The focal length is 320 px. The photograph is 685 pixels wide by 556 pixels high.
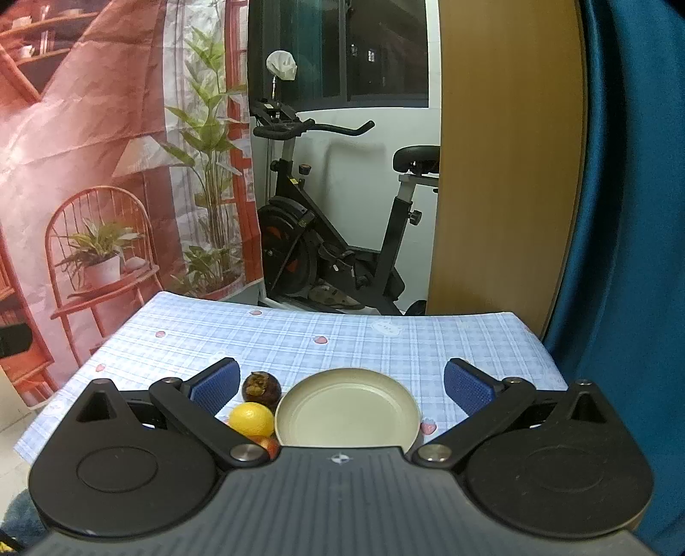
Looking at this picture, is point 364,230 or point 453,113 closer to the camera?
point 453,113

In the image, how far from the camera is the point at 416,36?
1164 millimetres

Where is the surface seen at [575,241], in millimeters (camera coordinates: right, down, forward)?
(492, -86, 535)

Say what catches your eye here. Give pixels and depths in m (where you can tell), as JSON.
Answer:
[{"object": "blue curtain", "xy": [634, 213]}, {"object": "reddish fruit", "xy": [269, 445]}, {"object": "yellow lemon", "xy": [251, 419], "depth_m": 0.382}, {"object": "checked tablecloth", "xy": [343, 342], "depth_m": 0.609}, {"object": "exercise bike", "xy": [334, 239], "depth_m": 1.330}, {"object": "cream plate", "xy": [347, 406], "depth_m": 0.458}]

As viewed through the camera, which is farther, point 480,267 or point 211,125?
point 211,125

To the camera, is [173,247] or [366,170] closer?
[173,247]

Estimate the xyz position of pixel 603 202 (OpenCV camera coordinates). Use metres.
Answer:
(0.526, -0.159, 0.463)

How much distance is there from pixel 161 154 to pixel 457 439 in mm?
1218

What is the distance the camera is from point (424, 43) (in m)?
1.159

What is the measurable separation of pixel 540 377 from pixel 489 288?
27.2cm

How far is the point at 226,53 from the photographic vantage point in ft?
3.318

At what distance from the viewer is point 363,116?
1.355 meters

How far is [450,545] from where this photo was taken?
0.033 m

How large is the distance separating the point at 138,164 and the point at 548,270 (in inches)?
49.22

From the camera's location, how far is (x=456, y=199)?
26.46 inches

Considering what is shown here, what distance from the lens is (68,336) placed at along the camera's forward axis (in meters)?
0.816

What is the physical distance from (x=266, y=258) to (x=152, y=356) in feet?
3.514

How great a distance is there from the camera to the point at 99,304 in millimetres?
905
